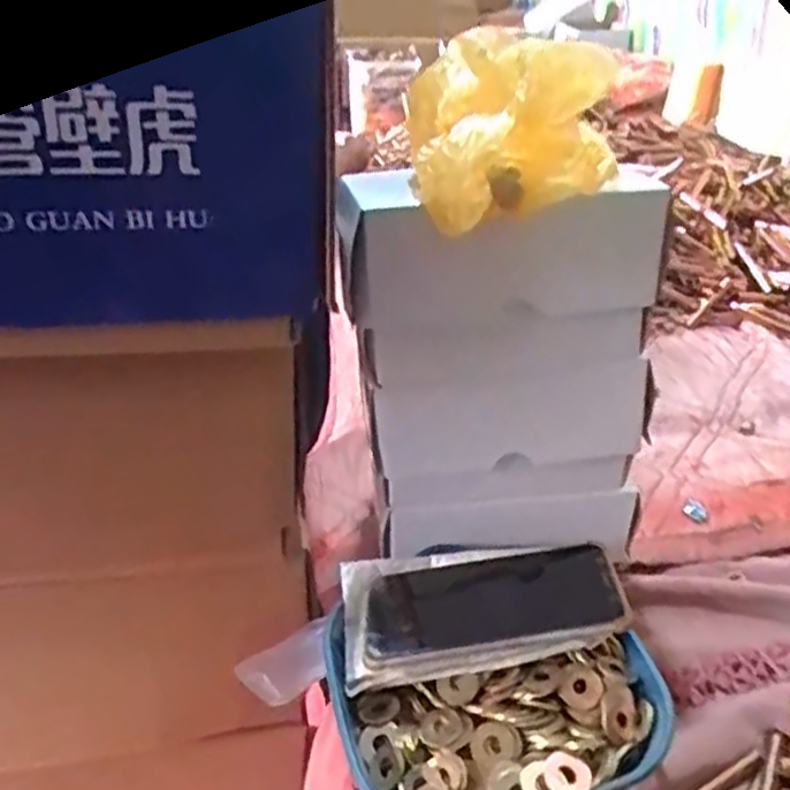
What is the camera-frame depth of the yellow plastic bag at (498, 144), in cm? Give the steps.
Edge pixels: (409, 152), (613, 153)
True size parallel to the image plane ≈ 11.3 cm
Size in pixels = √((613 - 409)² + (153 - 152)²) = 204 px
Focal length ≈ 800 px
Distance = focal length · true size / size in pixels = 800 · 11.3 / 204 = 44.3 cm
